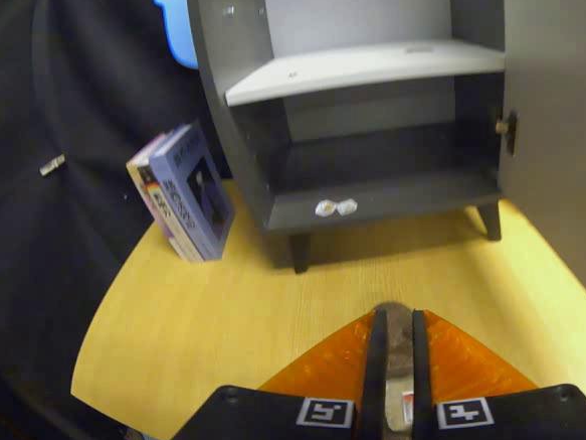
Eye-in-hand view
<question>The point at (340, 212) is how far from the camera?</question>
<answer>45.1 cm</answer>
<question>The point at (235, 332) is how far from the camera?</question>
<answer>47.3 cm</answer>
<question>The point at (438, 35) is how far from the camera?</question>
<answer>47.5 cm</answer>
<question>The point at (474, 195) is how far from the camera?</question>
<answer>40.0 cm</answer>
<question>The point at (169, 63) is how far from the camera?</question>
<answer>66.3 cm</answer>
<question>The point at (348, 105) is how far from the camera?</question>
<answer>64.6 cm</answer>
